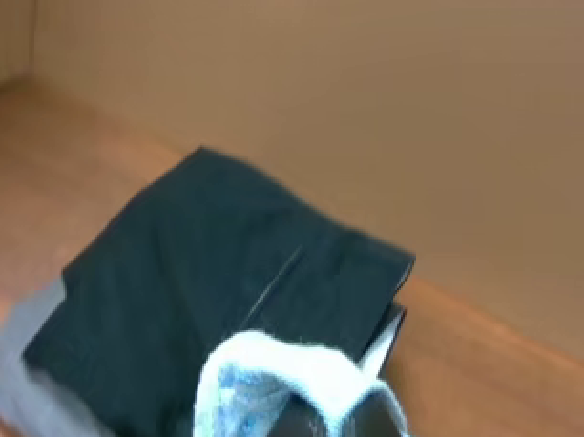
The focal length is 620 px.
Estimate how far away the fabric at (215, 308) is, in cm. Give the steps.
Real size ~ 24.8 cm
Opposite edges: (111, 432), (302, 205)
Apparent size = sqrt((302 - 111)**2 + (432 - 205)**2) = 297 px
Depth = focal length * real size / apparent size = 620 * 24.8 / 297 = 51.8 cm
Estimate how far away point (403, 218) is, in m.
0.694
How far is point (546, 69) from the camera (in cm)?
54.2
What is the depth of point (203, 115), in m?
0.708
